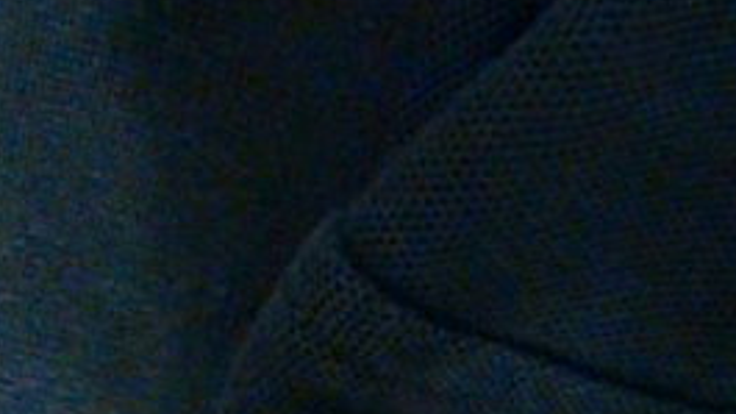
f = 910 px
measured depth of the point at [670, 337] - 9.2 cm
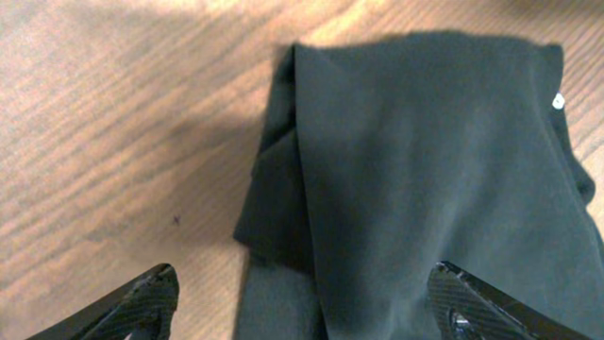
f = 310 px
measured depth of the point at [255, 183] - 19.9 cm
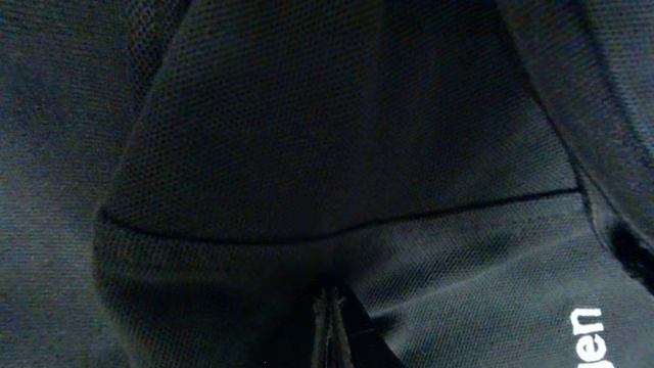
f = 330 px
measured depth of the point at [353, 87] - 7.2 cm
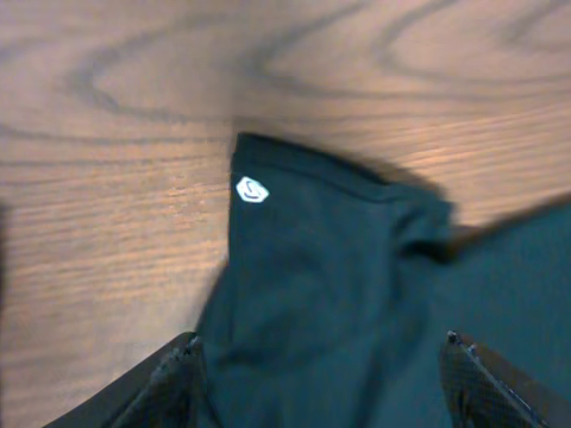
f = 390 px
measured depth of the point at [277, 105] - 26.5 cm
